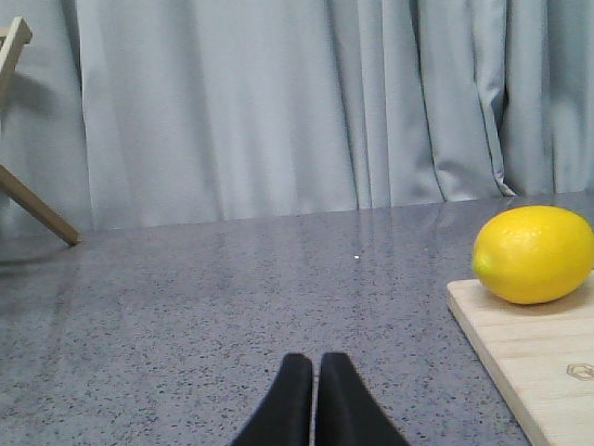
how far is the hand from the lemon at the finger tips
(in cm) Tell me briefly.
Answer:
Around 25.7 cm to the lemon.
